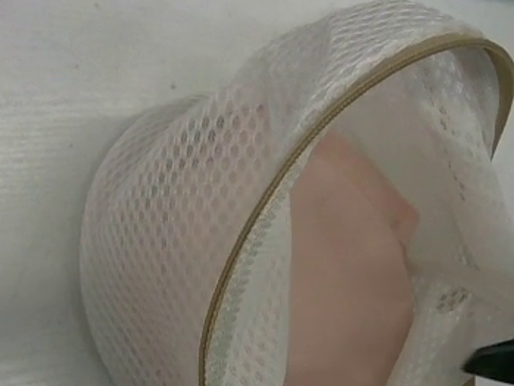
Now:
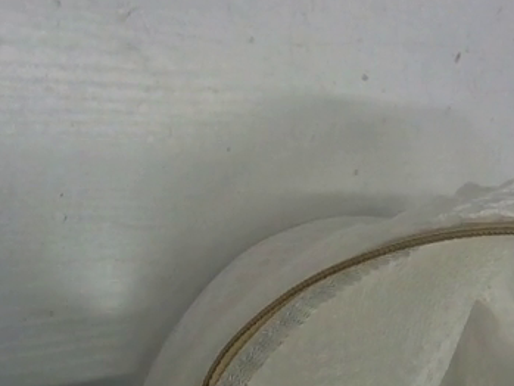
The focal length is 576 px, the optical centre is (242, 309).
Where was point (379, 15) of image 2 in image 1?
[175, 42]
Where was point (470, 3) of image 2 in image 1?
[249, 28]
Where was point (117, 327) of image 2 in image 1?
[0, 282]
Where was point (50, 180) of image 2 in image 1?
out of view
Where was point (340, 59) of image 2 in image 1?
[150, 75]
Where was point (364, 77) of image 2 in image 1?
[172, 86]
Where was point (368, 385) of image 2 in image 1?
hidden
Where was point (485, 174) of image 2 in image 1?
hidden
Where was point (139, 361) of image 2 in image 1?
[22, 308]
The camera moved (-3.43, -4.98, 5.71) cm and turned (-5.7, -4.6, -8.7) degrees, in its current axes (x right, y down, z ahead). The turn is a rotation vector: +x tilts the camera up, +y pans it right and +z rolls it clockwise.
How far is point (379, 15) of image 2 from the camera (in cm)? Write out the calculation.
Match in image 1: (175, 42)
Lens distortion: small
Without the rotation = (175, 42) rotated by (5.7, 4.6, 8.7) degrees = (267, -34)
Disparity in x = 267 - 379 = -112 px
Pixels from centre = 267 - 242 = 25 px
Depth = (focal length * move right - pixels from centre * move ahead) / disparity = (576 * (-3.43) - 25 * 5.71) / (-112) = (-1975.68 - 142.75) / (-112) = -2118.43 / (-112) = 18.9 cm
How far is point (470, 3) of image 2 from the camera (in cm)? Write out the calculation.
Match in image 1: (249, 28)
Lens distortion: small
Without the rotation = (249, 28) rotated by (5.7, 4.6, 8.7) degrees = (347, -41)
Disparity in x = 347 - 470 = -123 px
Pixels from centre = 347 - 242 = 105 px
Depth = (focal length * move right - pixels from centre * move ahead) / disparity = (576 * (-3.43) - 105 * 5.71) / (-123) = (-1975.68 - 599.55) / (-123) = -2575.23 / (-123) = 20.9 cm
